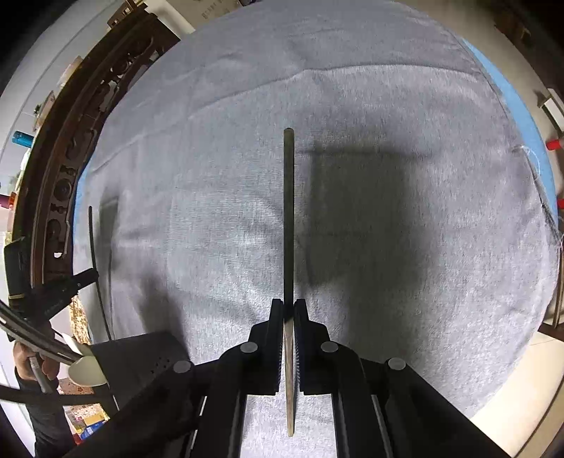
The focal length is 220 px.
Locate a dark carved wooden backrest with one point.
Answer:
(67, 162)

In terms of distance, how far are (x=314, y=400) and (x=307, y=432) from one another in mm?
45

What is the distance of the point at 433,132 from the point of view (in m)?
0.139

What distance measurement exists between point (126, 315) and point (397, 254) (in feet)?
1.134

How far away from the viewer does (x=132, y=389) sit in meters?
0.126

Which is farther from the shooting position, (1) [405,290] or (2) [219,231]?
(2) [219,231]

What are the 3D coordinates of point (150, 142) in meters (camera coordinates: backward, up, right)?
(-0.258, 0.163, -0.207)

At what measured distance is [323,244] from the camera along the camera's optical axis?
16.4 cm

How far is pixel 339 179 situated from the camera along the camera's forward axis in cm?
16.4

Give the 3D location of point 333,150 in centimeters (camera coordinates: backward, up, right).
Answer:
(-16.7, 8.2, 4.1)

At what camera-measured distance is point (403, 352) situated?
13.6cm

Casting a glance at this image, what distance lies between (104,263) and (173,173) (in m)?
0.221

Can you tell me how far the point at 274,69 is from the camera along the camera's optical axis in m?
0.199

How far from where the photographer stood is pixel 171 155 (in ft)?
0.766

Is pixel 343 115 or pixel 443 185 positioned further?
pixel 343 115

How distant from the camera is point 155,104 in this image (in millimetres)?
276

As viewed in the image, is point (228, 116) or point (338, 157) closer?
point (338, 157)

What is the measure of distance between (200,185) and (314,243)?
0.443ft
